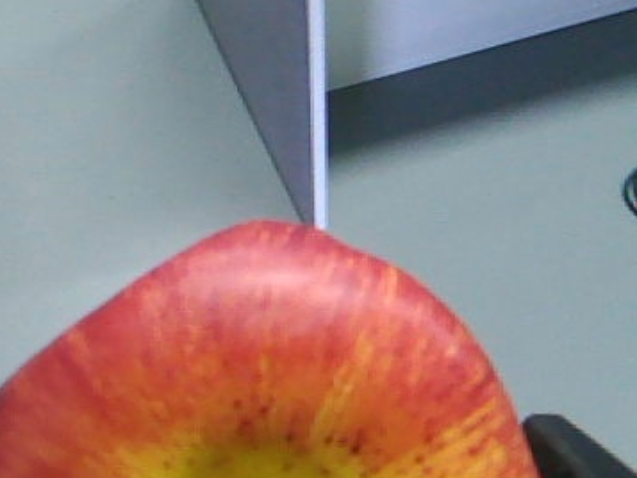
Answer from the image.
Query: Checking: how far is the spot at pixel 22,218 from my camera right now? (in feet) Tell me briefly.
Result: The estimated depth of the spot at pixel 22,218 from the camera is 4.8 feet.
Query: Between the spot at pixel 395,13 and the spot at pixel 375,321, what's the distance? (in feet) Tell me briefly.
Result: Going straight from the spot at pixel 395,13 to the spot at pixel 375,321 covers 5.1 feet.
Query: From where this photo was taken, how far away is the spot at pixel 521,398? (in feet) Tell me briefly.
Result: In this image, the depth of the spot at pixel 521,398 is roughly 4.1 feet.
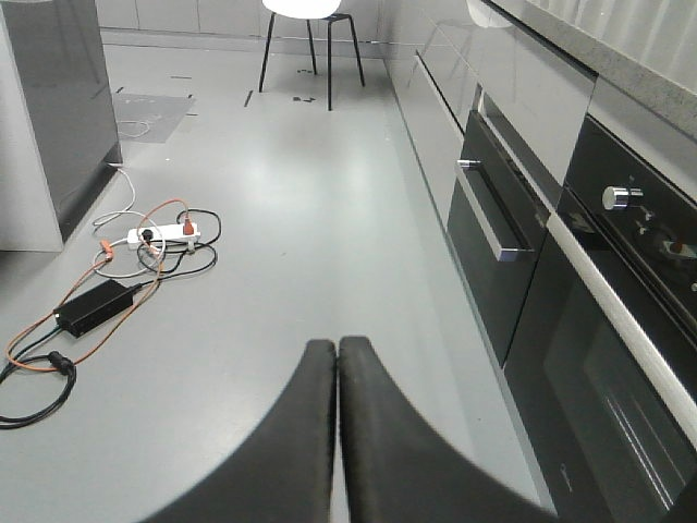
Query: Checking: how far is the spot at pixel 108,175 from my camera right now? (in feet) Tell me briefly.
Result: The estimated depth of the spot at pixel 108,175 from the camera is 6.8 feet.
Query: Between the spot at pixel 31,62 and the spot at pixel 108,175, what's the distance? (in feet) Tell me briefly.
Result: Going straight from the spot at pixel 31,62 to the spot at pixel 108,175 covers 2.2 feet.
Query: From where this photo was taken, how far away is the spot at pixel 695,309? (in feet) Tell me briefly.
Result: In this image, the depth of the spot at pixel 695,309 is roughly 2.0 feet.
